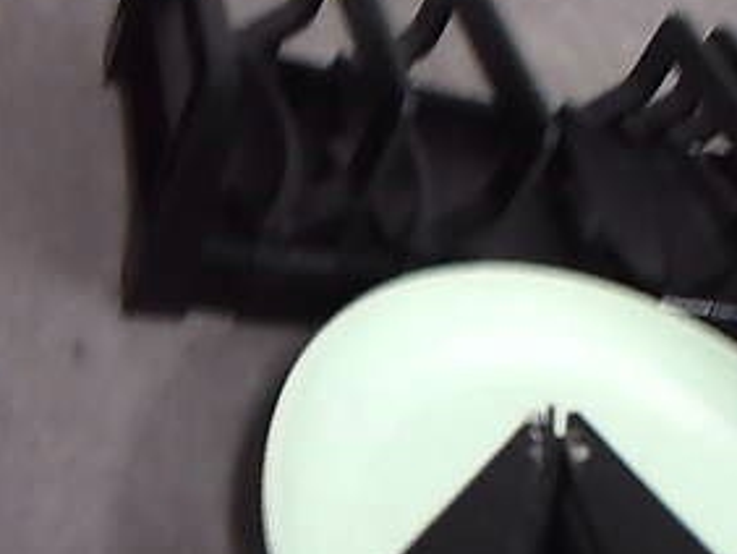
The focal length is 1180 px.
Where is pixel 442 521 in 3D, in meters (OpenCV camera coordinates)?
(0.006, 0.021, 0.104)

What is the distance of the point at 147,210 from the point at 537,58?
0.263 meters

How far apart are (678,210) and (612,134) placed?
0.046m

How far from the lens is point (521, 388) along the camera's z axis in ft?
1.185

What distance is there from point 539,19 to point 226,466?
33.7 centimetres

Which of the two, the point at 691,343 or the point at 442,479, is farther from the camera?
the point at 691,343

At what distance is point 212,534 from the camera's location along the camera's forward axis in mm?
288

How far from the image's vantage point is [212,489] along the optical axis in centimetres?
29.7

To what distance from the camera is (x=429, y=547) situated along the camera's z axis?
0.325ft

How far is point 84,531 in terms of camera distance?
27.7 cm

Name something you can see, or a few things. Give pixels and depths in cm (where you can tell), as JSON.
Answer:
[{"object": "rack", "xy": [354, 147]}, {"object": "green plate", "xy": [432, 395], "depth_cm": 34.2}]

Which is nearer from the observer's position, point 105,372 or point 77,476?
point 77,476

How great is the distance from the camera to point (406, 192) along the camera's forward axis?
362mm

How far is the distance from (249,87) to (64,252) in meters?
0.083

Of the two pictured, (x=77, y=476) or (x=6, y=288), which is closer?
(x=77, y=476)

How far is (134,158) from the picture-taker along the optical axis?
37.4cm

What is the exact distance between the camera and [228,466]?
30.4 centimetres

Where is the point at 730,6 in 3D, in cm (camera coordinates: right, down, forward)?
(21.7, -16.4, 68.9)
